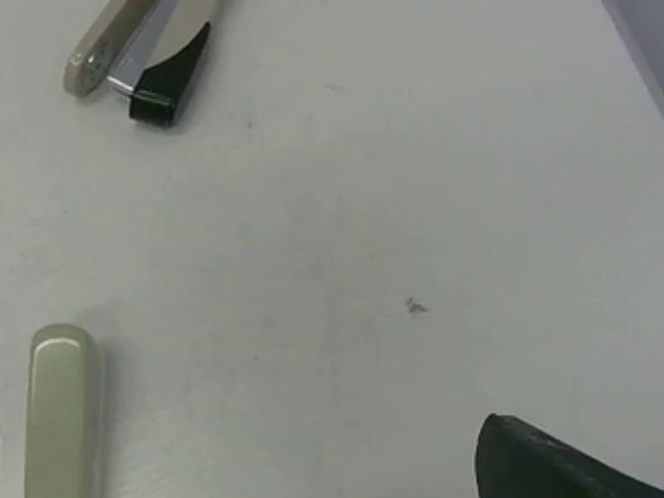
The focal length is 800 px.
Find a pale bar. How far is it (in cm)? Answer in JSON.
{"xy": [63, 434], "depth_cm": 36.0}
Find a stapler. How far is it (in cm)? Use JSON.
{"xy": [164, 15], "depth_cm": 44.2}
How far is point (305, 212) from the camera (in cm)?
44.0
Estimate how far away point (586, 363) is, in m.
0.42
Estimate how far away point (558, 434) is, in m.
0.41
